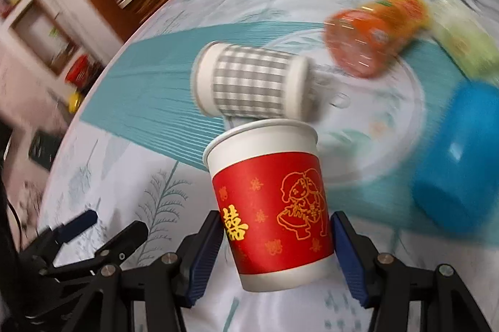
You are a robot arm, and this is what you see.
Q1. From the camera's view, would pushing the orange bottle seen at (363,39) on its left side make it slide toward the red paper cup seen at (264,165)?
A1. no

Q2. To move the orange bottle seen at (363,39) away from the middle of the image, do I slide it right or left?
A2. right

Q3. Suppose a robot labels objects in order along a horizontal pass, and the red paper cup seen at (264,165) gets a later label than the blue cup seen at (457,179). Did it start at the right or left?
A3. right

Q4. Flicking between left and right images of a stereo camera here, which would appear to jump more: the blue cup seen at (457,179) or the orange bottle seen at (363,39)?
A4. the blue cup

